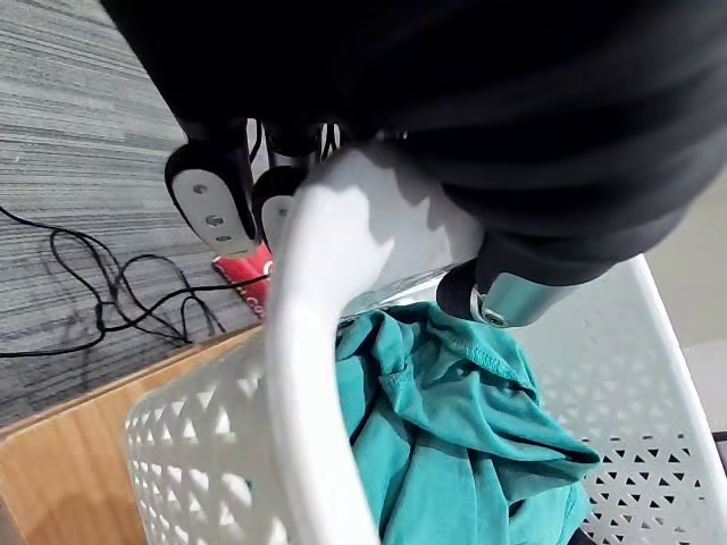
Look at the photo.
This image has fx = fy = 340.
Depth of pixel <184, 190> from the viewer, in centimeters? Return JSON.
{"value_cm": 8.7}
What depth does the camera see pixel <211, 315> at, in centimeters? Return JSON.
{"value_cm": 72.1}
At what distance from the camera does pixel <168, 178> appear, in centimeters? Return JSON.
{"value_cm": 8.4}
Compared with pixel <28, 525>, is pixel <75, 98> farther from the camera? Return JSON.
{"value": true}
